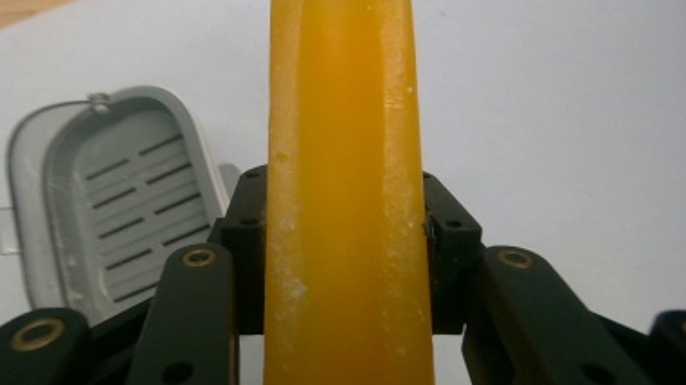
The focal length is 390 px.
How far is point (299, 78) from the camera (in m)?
0.085
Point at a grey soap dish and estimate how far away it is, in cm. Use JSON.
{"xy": [119, 193], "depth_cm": 19.4}
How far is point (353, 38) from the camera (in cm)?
8.6
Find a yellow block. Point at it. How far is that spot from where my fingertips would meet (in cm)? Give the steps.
Where the fingertips would meet: pixel (327, 190), depth: about 10.8 cm
Yellow block: pixel (348, 319), depth: about 7.5 cm
Ahead = object depth - fingertip depth = 7.5 - 10.8 = -3.3 cm
Right of the fingertips: about 0.3 cm
Down from the fingertips: about 2.6 cm
Total distance = sqrt(ahead^2 + right^2 + down^2) = sqrt((-3.3)^2 + 0.3^2 + 2.6^2) = 4.2 cm
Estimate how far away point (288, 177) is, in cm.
8.1
